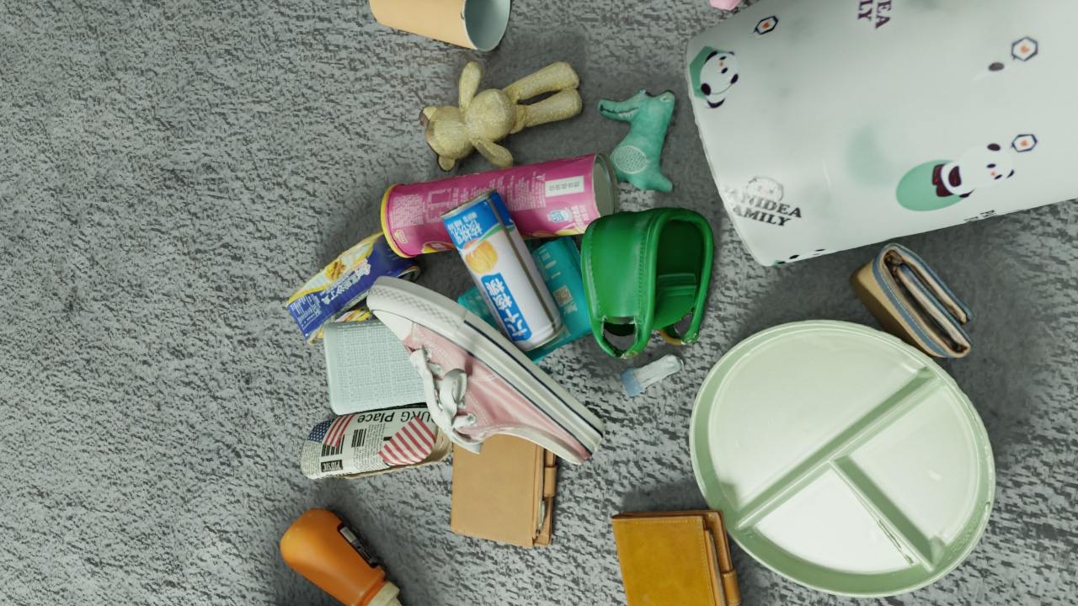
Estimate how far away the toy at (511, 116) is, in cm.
73.1
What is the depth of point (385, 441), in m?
0.737
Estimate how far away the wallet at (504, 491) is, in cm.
74.8
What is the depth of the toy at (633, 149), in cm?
69.7
